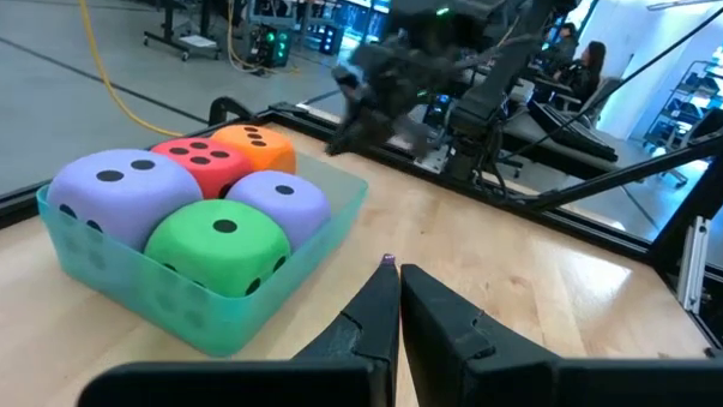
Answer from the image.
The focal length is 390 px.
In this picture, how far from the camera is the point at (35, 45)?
3.162 meters

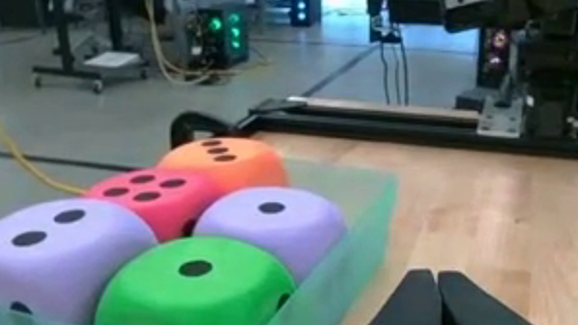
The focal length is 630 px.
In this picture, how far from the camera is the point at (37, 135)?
3.538 meters

